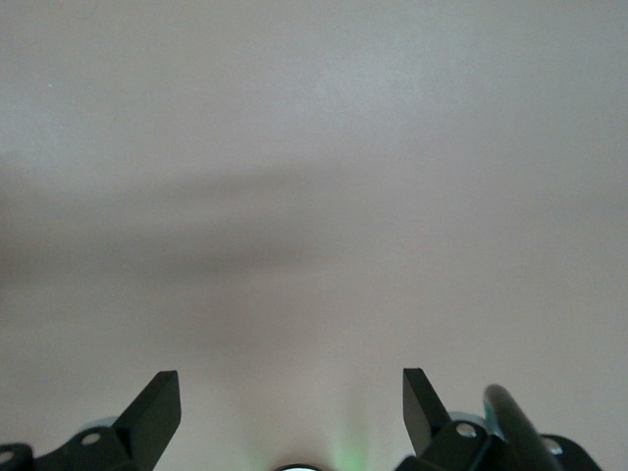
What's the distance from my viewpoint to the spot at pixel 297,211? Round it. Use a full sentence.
Relative to the camera, the spot at pixel 297,211 sits at a depth of 54 cm.
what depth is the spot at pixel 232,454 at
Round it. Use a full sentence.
From the viewpoint of this photo, the spot at pixel 232,454 is 66 cm away.
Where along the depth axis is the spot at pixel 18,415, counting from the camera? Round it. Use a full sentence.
The photo places the spot at pixel 18,415 at a depth of 63 cm.
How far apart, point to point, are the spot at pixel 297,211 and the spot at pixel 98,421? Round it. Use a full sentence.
The 3D distance between the spot at pixel 297,211 and the spot at pixel 98,421 comes to 50 cm.
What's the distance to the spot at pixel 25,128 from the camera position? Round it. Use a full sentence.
The z-distance from the camera to the spot at pixel 25,128 is 50 cm.
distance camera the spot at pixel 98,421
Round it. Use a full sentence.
Looking through the camera, the spot at pixel 98,421 is about 64 cm away.
